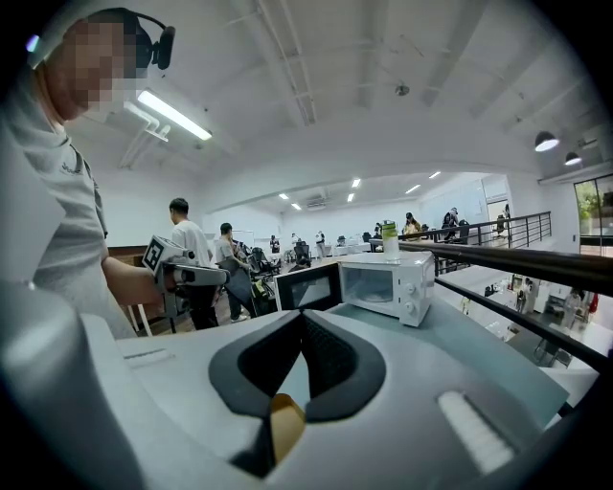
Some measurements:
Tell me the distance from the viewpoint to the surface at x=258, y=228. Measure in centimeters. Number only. 508.9
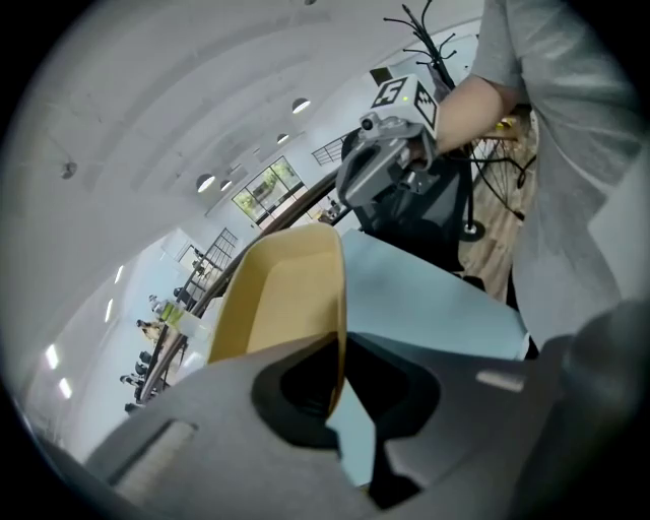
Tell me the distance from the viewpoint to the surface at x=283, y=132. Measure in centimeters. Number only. 505.9
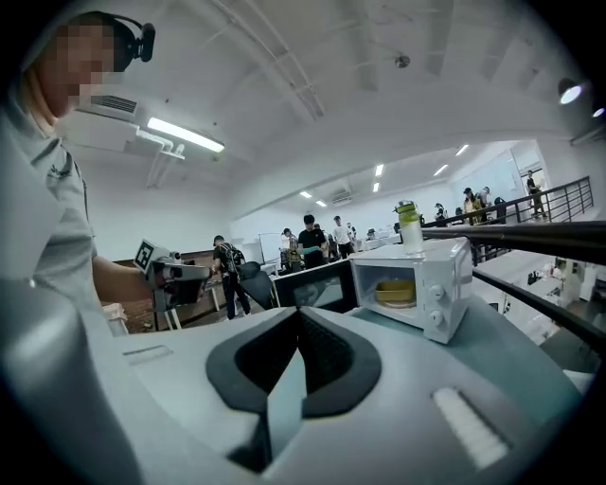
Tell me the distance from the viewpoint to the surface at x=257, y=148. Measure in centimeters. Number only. 277.7
